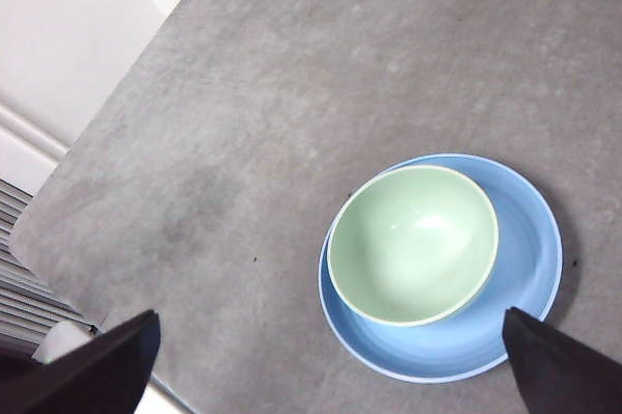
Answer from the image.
Question: what's the in-plane offset to the blue plate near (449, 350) from the tool tip's line
A rough figure will do.
Answer: right: 90 mm / down: 158 mm

